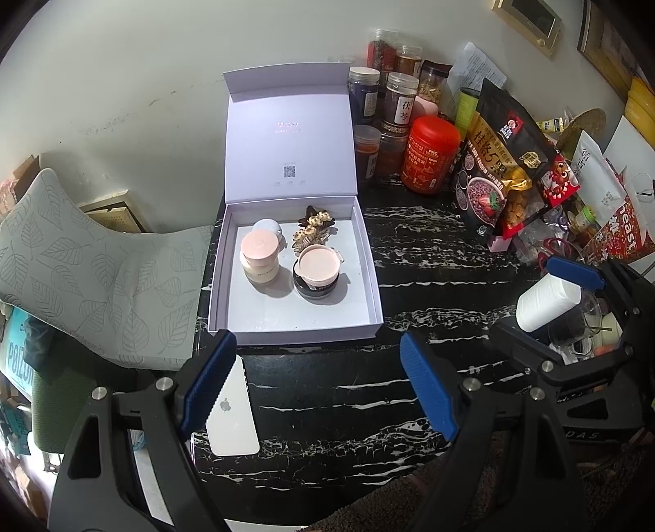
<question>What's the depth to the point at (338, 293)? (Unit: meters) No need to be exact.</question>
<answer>0.38 meters</answer>
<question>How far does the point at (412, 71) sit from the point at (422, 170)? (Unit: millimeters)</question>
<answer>226 millimeters</answer>
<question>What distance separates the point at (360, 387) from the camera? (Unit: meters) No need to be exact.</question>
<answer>0.31 meters</answer>
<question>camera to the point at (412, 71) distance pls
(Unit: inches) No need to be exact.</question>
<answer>15 inches</answer>
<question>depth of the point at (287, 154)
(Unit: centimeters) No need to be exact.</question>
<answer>40 centimeters</answer>
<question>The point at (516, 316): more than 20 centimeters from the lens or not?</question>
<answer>yes</answer>
